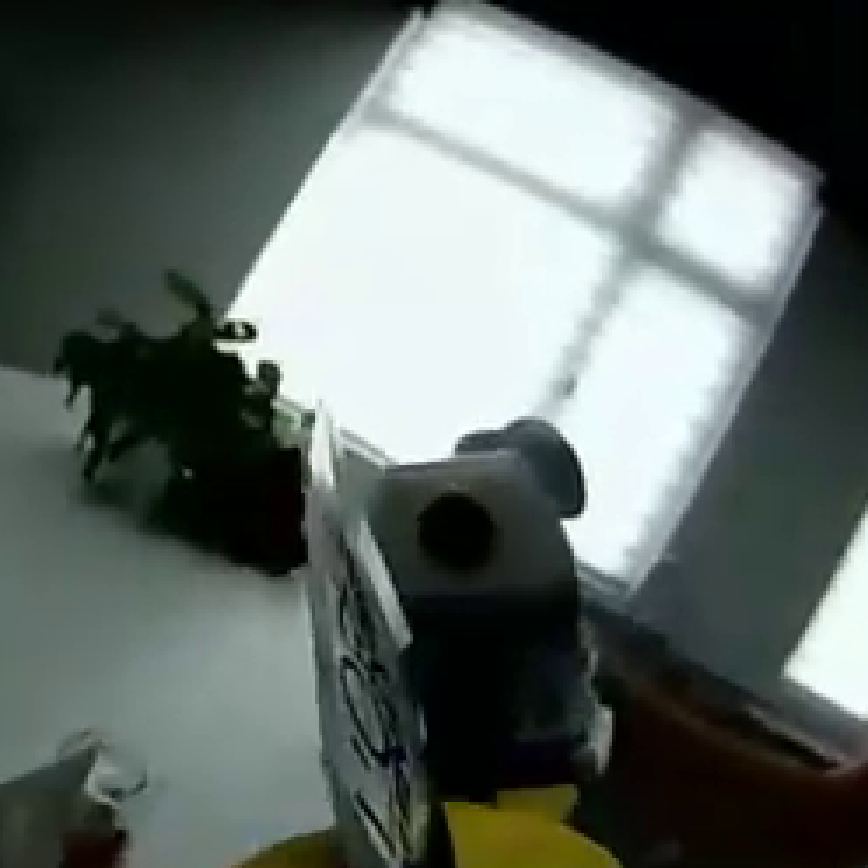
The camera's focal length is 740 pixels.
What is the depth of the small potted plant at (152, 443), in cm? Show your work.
Real span ~ 32.3 cm
Edge pixels: (80, 464), (279, 409)
Span in the image = sqrt((279 - 80)**2 + (464 - 409)**2) = 206 px
Distance from the camera = focal length * real span / span in the image = 740 * 32.3 / 206 = 116.0 cm
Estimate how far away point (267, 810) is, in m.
0.54
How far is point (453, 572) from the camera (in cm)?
23.7
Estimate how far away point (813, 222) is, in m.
2.39
